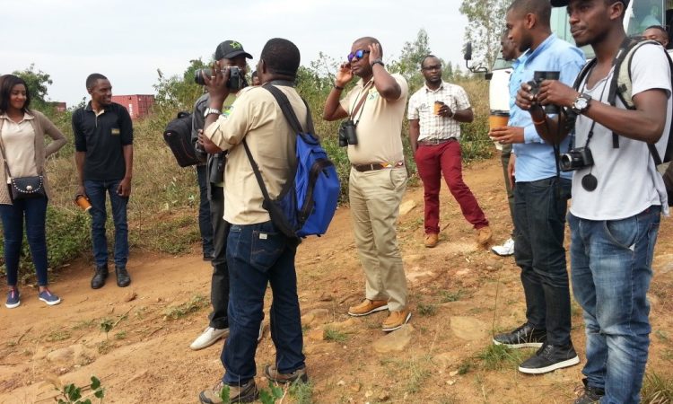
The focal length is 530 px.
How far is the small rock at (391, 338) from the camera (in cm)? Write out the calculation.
Edge pixels: (373, 348), (414, 328)
Real size ≈ 28.7 cm
Size in pixels = √((414 − 373)² + (348 − 328)²) = 46 px
Depth = focal length × real size ÷ size in pixels = 530 × 28.7 ÷ 46 = 330.7 cm
